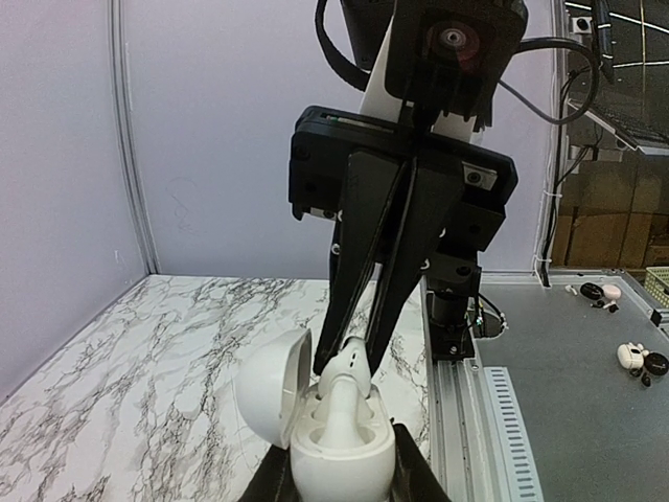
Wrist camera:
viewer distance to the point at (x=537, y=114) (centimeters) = 61
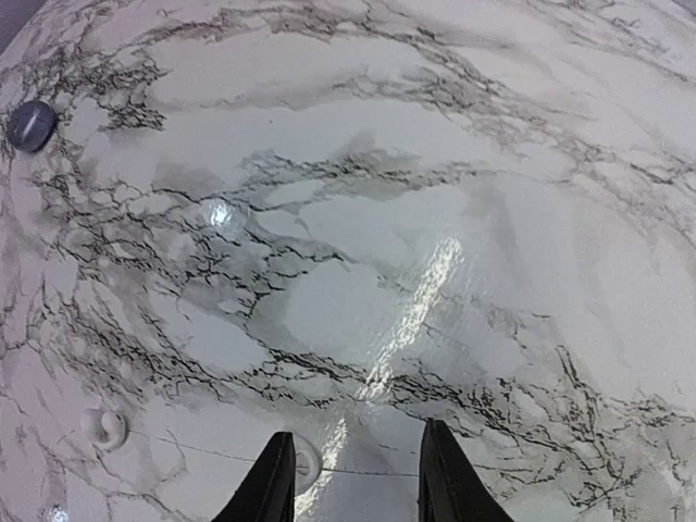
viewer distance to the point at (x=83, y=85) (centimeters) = 26
